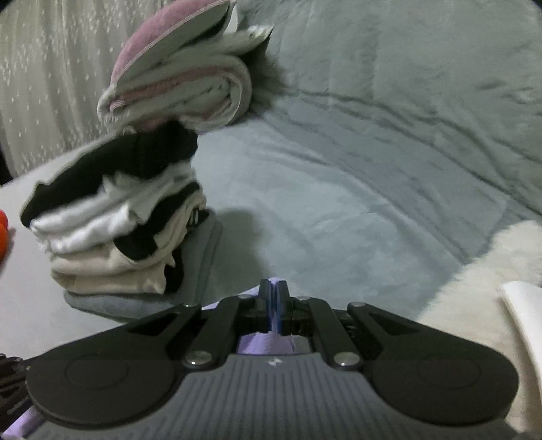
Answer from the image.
Question: Range to the surface at (172,94)? Answer in a sentence.
Answer: The surface at (172,94) sits about 634 mm away.

Question: Range to the surface at (300,226)? Answer in a sentence.
Answer: The surface at (300,226) sits about 307 mm away.

Question: Range to the surface at (242,152)? Answer in a sentence.
Answer: The surface at (242,152) sits about 515 mm away.

Question: Range to the surface at (144,292)? Answer in a sentence.
Answer: The surface at (144,292) sits about 212 mm away.

Question: Range to the surface at (163,165)? Answer in a sentence.
Answer: The surface at (163,165) sits about 198 mm away.

